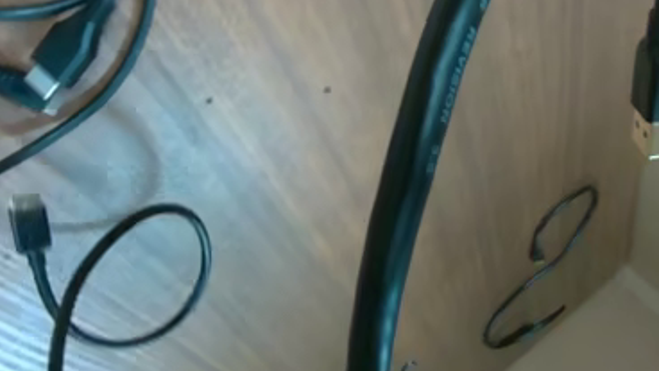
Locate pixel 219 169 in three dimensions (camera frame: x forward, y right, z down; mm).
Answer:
(368, -68, -10)

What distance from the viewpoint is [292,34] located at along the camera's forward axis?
33.9cm

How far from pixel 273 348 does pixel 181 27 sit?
1.003 ft

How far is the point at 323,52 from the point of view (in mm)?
357

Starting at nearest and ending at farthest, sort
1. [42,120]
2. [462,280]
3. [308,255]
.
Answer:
1. [42,120]
2. [308,255]
3. [462,280]

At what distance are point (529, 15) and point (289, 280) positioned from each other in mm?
277

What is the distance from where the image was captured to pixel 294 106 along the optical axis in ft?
1.211

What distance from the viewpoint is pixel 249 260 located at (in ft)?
1.410

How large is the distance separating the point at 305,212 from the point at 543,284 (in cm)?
46.6

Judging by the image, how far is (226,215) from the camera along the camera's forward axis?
1.287 ft

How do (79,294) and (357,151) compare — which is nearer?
(79,294)

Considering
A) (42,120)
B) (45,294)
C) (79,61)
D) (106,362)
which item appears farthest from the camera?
(106,362)

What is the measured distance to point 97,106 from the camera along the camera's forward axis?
30.1cm

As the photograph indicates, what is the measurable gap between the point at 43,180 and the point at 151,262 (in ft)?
0.310

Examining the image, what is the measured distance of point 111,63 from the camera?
294 mm

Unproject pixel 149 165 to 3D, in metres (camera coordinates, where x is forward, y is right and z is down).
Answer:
(0.340, -0.102, -0.011)

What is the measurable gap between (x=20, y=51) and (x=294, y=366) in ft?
1.234

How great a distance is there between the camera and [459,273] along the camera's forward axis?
0.615 metres

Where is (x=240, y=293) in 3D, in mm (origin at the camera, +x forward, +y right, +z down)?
(445, -66, 82)

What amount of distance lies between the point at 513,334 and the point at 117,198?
64.0cm

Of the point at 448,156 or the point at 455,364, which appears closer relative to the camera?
the point at 448,156

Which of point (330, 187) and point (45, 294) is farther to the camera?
point (330, 187)

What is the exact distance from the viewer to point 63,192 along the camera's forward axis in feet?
1.055
